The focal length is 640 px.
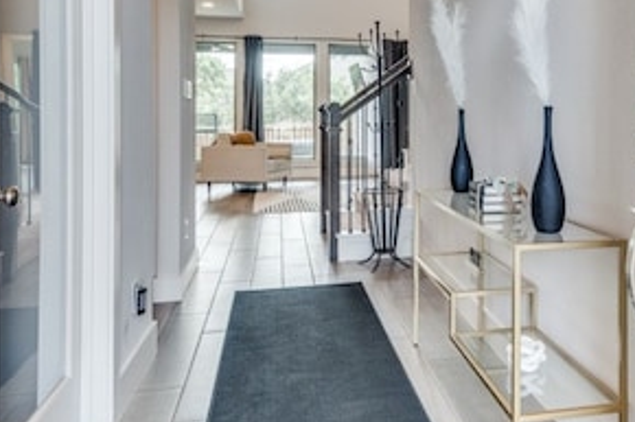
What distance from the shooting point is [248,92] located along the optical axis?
1038 cm

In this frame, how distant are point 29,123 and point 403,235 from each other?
10.5 ft

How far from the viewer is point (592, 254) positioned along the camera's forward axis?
1.91 metres

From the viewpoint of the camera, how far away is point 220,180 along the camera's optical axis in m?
9.07

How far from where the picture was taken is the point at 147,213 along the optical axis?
10.5ft

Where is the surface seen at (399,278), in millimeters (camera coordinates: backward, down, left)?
(-4274, 431, -552)

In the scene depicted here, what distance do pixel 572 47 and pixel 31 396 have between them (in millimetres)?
1918

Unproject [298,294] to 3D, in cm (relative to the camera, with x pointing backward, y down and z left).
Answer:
(-405, 47, 8)

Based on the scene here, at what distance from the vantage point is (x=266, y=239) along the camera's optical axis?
5.82 metres

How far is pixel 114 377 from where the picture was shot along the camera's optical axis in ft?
8.42

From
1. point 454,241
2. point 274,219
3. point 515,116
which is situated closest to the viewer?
point 515,116

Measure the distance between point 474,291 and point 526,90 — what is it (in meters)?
0.79

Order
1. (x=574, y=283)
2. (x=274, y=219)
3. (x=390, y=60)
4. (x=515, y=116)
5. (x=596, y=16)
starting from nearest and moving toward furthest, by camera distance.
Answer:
(x=596, y=16), (x=574, y=283), (x=515, y=116), (x=274, y=219), (x=390, y=60)

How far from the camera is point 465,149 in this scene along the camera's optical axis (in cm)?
278

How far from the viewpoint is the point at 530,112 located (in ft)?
7.59

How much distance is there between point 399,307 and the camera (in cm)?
369

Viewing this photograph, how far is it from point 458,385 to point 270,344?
38.5 inches

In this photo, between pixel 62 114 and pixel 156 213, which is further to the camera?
pixel 156 213

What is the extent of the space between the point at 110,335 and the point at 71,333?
14 cm

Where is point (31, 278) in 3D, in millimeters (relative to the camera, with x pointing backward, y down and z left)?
(-2142, 175, 796)

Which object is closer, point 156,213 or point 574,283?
point 574,283

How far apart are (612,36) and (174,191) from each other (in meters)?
2.89

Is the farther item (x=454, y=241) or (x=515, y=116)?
(x=454, y=241)
